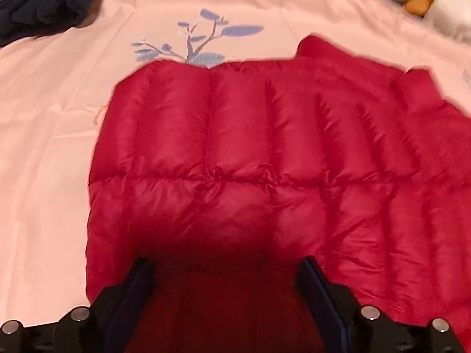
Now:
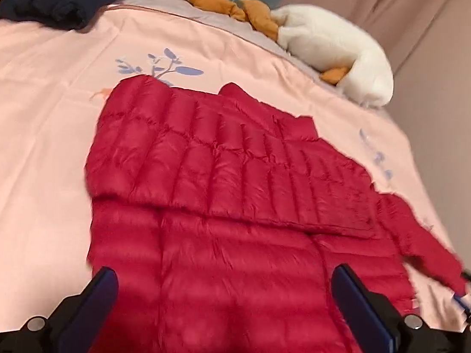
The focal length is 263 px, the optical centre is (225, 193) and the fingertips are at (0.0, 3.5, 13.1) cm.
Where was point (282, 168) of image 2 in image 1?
[440, 188]
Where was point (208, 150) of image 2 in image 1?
[318, 197]
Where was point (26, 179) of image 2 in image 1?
[18, 303]
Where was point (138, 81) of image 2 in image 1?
[143, 80]
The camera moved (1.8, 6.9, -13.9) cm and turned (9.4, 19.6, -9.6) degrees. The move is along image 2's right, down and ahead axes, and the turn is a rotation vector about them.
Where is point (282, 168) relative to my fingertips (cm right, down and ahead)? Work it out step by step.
In image 1: (440, 188)
Lens distortion: large, but it has little effect on this depth
Without the rotation = (440, 188) rotated by (-9.4, -19.6, 9.6) degrees = (317, 252)
Shift in y = 252 - 168 = 84 px
Pixels from centre = 252 - 193 = 59 px
Depth = (focal length * move down - pixels from centre * move ahead) / shift = (263 * 6.9 - 59 * (-13.9)) / 84 = (1814.7 - (-820.1)) / 84 = 2634.8 / 84 = 31.4 cm
Right of the camera = (x - centre x) * depth / focal length = (282 - 225) * 31.4 / 263 = 6.8 cm
Down from the camera = (y - centre y) * depth / focal length = (168 - 193) * 31.4 / 263 = -3.0 cm
From the fingertips = (right, down, depth) - fingertips = (6.8, -3.0, 31.4) - (0.0, 3.5, 13.1) = (6.8, -6.5, 18.3) cm
Is that point where the fingertips would close? no
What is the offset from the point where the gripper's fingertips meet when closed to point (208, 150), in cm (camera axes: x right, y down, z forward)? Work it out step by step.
In image 1: (318, 197)
Lens distortion: small
Without the rotation = (318, 197) rotated by (-9.4, -19.6, 9.6) degrees = (220, 247)
Shift in y = 247 - 150 = 97 px
Pixels from centre = 247 - 193 = 54 px
Depth = (focal length * move down - pixels from centre * move ahead) / shift = (263 * 6.9 - 54 * (-13.9)) / 97 = (1814.7 - (-750.6)) / 97 = 2565.3 / 97 = 26.4 cm
Right of the camera = (x - centre x) * depth / focal length = (208 - 225) * 26.4 / 263 = -1.7 cm
Down from the camera = (y - centre y) * depth / focal length = (150 - 193) * 26.4 / 263 = -4.3 cm
From the fingertips = (right, down, depth) - fingertips = (-1.7, -4.3, 26.4) - (0.0, 3.5, 13.1) = (-1.7, -7.8, 13.3) cm
Is that point where the fingertips would close? no
